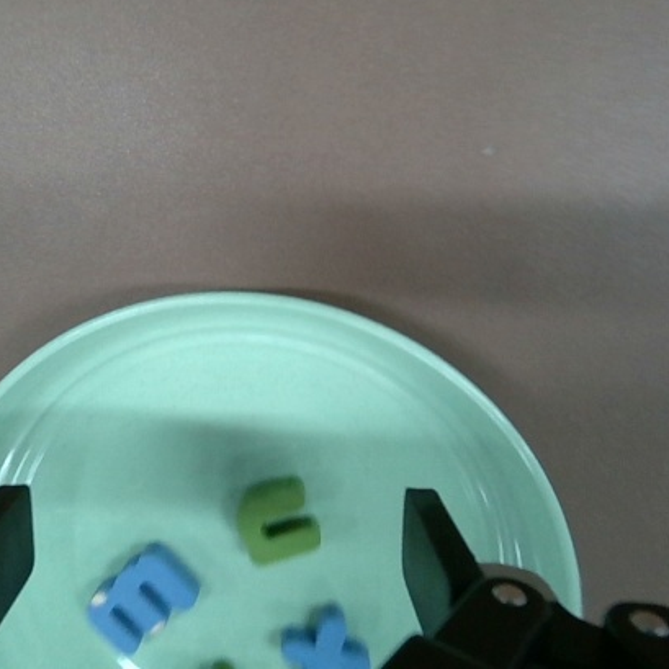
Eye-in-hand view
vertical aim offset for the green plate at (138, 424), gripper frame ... 1.2 centimetres up
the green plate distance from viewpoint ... 20.8 centimetres
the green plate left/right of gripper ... left
